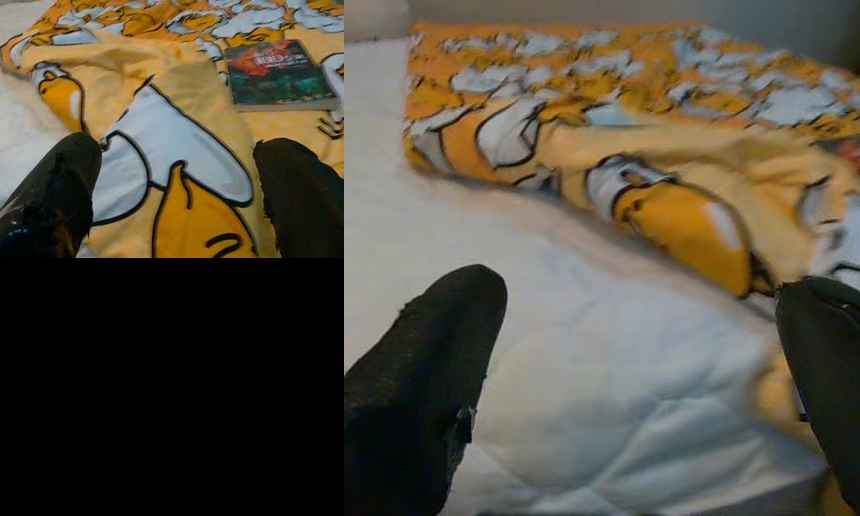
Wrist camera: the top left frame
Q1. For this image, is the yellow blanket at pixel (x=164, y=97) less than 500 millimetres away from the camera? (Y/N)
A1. Y

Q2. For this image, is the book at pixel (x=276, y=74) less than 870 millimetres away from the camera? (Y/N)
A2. Y

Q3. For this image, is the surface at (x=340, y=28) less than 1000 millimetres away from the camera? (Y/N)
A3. Y

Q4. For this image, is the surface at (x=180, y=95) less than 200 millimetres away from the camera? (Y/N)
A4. N

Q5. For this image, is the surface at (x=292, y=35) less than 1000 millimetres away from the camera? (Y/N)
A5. Y

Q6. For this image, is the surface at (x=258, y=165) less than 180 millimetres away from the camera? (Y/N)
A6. Y

